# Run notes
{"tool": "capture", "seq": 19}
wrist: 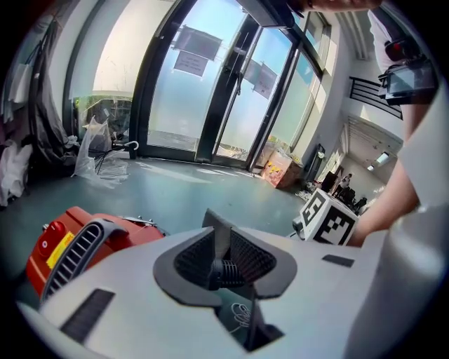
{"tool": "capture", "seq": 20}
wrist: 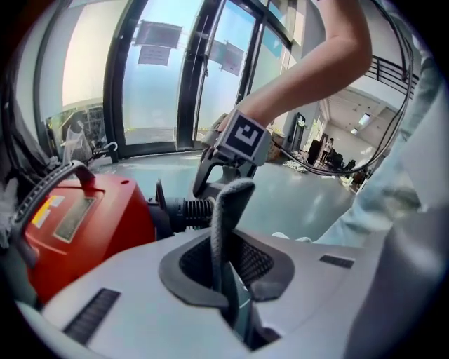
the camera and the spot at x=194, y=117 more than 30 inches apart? Yes
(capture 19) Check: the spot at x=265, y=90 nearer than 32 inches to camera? No
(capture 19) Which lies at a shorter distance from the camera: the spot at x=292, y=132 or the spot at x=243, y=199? The spot at x=243, y=199
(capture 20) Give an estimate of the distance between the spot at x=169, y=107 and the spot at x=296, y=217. 63.1 inches
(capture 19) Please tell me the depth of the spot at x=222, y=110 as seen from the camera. 42.1 inches
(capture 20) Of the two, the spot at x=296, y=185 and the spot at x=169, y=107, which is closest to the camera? The spot at x=169, y=107
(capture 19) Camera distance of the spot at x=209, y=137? 47.1 inches
